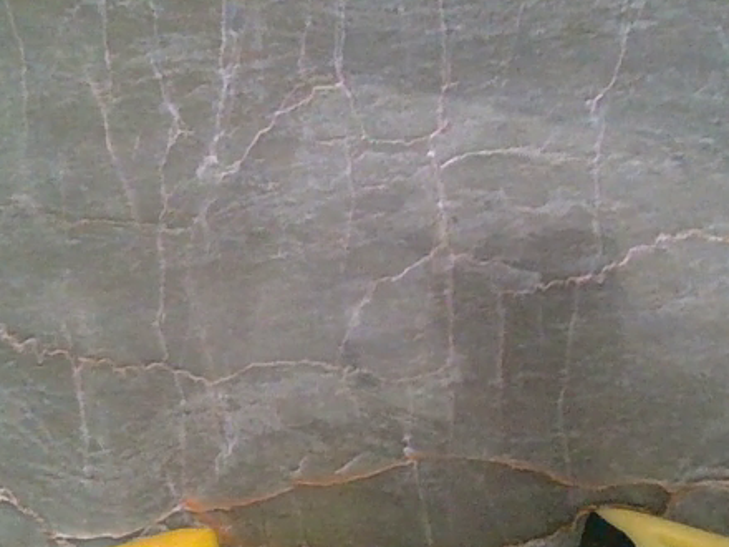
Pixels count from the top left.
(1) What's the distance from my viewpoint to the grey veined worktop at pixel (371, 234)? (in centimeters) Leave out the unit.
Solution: 9.9
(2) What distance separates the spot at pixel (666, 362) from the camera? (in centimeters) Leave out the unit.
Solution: 8.9
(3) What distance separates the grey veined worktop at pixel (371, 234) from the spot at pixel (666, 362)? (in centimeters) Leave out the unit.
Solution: 4.6
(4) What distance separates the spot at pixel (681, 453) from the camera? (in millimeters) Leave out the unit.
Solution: 88
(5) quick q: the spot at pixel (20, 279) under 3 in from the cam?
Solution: no
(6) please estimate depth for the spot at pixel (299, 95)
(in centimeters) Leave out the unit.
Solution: 10.3
